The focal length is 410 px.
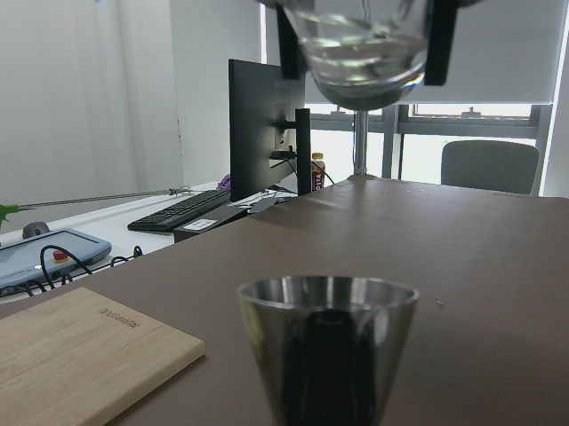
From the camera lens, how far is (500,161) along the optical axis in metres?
2.035

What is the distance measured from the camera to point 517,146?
1.990 meters

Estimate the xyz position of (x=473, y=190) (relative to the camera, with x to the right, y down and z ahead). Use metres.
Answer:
(0.543, -0.072, 1.191)

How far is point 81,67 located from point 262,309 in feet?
9.379

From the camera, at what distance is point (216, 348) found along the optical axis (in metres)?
0.469

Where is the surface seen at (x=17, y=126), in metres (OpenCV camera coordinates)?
(-1.483, -0.493, 2.281)

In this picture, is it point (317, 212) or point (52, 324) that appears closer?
point (52, 324)

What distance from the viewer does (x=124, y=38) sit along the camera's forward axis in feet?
7.723

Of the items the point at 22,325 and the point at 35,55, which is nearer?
the point at 22,325

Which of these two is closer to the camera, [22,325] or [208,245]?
[22,325]

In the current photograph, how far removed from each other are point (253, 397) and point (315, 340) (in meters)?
0.335

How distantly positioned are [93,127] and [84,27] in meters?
0.576

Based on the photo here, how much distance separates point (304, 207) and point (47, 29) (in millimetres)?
2158

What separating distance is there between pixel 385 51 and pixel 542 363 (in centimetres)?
44.3

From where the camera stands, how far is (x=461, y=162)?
2118mm

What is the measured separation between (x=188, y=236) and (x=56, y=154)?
6.327ft

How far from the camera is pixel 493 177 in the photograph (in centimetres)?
206.4

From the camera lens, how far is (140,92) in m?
2.404

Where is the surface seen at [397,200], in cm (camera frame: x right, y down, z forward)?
(29.7, -4.0, 109.0)

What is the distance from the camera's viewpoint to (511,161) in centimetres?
201.3

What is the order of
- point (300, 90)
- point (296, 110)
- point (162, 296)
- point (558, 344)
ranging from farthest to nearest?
point (300, 90)
point (296, 110)
point (162, 296)
point (558, 344)

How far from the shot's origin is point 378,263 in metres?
0.697

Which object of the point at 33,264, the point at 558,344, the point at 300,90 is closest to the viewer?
the point at 558,344
